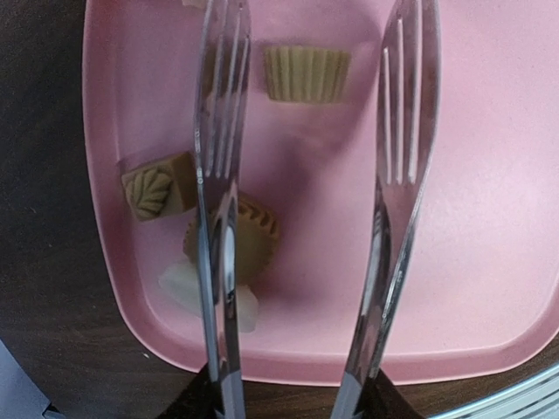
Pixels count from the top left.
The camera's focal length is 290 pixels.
How far away does the spot at column 386, row 356 sit from the point where this was shot?
(1) 123mm
(2) 59mm
(3) 257mm
1
How far away does the spot at column 44, row 266 sit from the point where this was shot?
(1) 294mm
(2) 130mm
(3) 86mm
(4) 195mm
2
How far away does the spot at column 521, row 120 sit from the point where this was shot?
(1) 265mm
(2) 122mm
(3) 180mm
(4) 83mm
4
How far away does the spot at column 320, row 188 sit from the point where this was shot?
(1) 185mm
(2) 100mm
(3) 340mm
(4) 55mm
2
How far away does the spot at column 500, row 275 sit from the point where this was shot?
(1) 357mm
(2) 105mm
(3) 194mm
(4) 57mm
2
